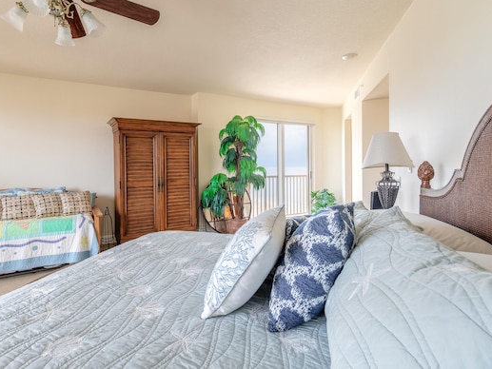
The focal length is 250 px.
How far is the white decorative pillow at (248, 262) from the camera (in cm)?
85.9
